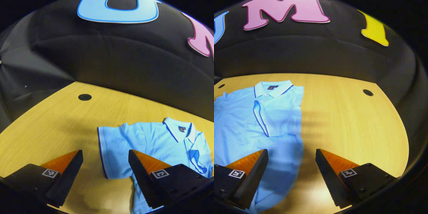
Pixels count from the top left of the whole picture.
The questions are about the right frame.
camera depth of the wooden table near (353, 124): 26 cm
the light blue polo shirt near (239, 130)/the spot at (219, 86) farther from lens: the spot at (219, 86)
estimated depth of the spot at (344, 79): 48 cm
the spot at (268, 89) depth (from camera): 34 cm
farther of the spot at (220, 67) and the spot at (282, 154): the spot at (220, 67)
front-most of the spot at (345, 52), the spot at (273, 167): the spot at (273, 167)
